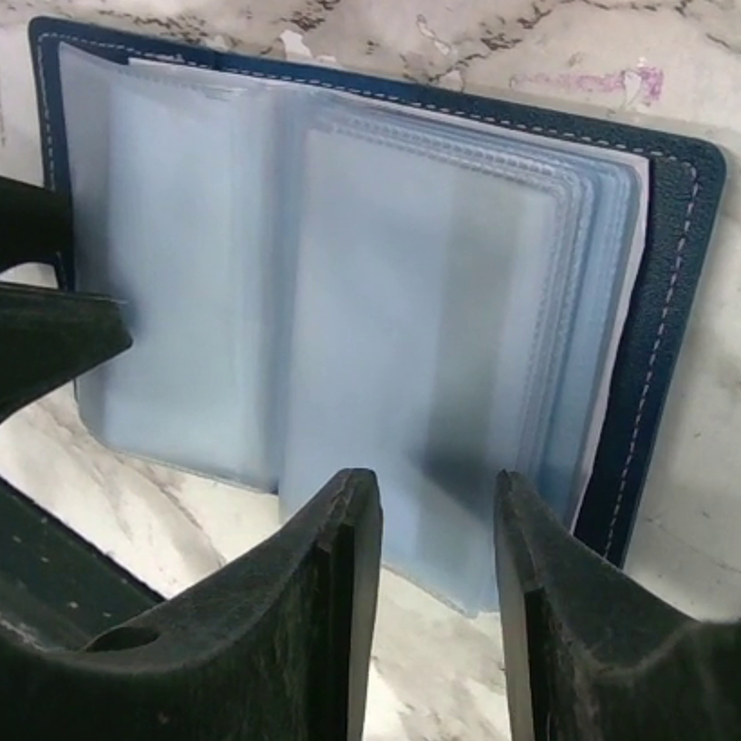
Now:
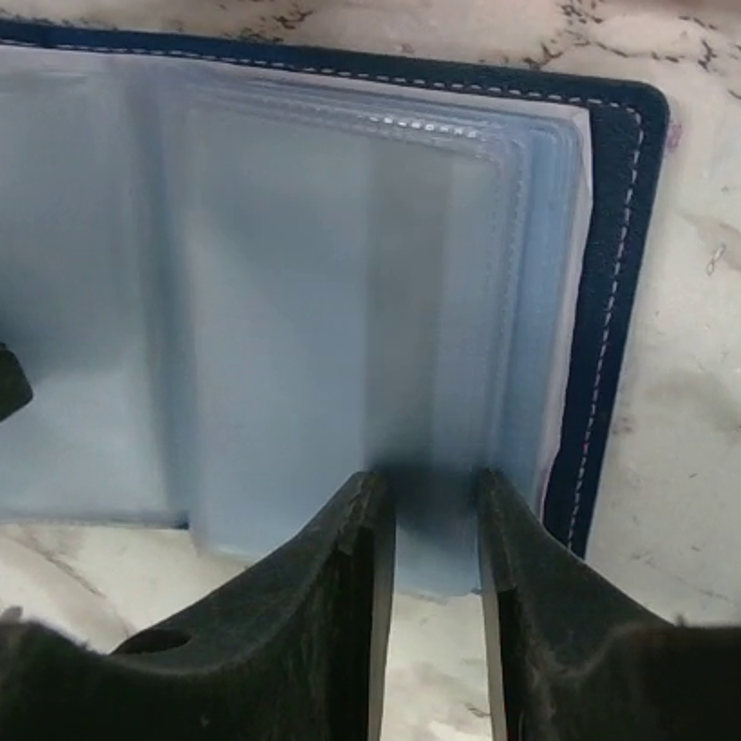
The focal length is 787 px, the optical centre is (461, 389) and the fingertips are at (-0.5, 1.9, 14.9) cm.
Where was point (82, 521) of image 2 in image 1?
[195, 471]
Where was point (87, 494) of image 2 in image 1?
[203, 449]
